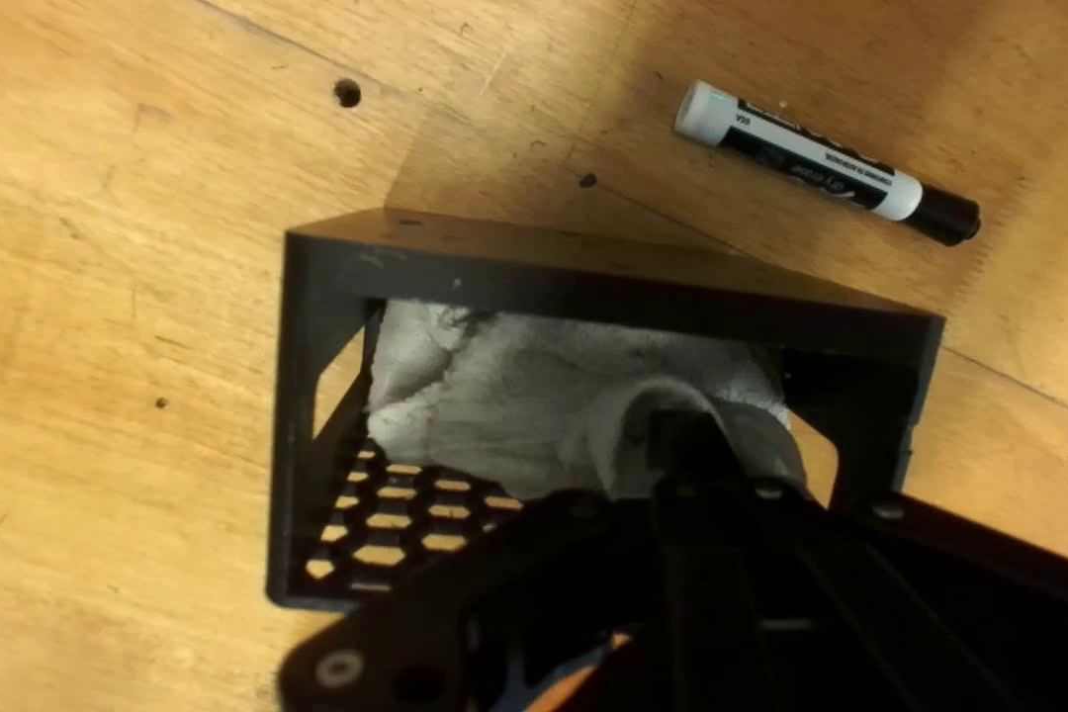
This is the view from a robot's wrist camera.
Question: how long the marker is? Roughly is fine.
Answer: Roughly 12 cm.

Question: If I drew a straight line from the white towel seen at (x=516, y=397) to the marker seen at (x=723, y=122), how long would it be? Roughly is fine.
Answer: It comes to 12 cm.

Question: how wide is the marker, more than 3 cm?
Answer: Nope.

Question: Tell me the distance between the camera and the white towel. Roughly is fine.
Answer: It's roughly 20 cm from the lens.

